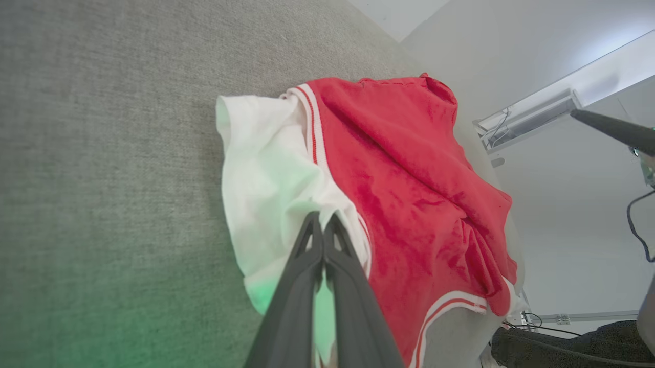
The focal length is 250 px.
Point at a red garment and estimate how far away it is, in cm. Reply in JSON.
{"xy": [387, 150], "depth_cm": 20.1}
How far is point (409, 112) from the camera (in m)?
0.268
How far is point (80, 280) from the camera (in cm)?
7.6
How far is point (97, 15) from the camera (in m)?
0.100
